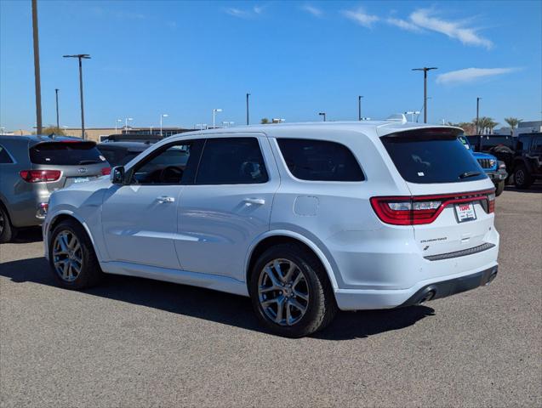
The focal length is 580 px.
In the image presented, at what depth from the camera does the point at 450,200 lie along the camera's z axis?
4.43 metres

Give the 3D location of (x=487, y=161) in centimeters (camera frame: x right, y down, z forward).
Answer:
(573, -112, 1533)

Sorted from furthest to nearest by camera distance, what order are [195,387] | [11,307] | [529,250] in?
1. [529,250]
2. [11,307]
3. [195,387]

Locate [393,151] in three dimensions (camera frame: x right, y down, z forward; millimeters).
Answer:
(941, -402, 4438)

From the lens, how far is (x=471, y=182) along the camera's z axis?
4.73 metres

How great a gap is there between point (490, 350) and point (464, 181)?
133cm

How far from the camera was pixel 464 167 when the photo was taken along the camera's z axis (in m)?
4.82

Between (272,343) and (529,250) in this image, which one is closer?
(272,343)

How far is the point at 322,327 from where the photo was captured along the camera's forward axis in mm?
4648

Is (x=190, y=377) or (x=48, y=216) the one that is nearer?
(x=190, y=377)

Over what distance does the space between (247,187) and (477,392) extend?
7.94 ft

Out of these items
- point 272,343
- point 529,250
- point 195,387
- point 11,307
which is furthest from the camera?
point 529,250

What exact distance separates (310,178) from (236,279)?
1134 millimetres

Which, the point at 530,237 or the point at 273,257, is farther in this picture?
the point at 530,237

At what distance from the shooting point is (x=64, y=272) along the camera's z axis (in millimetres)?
6414

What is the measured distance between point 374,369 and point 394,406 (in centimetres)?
57

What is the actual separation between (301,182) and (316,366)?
57.2 inches

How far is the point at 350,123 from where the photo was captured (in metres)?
4.89

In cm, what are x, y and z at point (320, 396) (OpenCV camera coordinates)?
(31, 122, 365)

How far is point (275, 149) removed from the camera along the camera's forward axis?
496 centimetres

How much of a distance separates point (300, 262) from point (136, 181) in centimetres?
224

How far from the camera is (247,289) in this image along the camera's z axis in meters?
5.00

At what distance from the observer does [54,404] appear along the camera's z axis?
11.9 ft
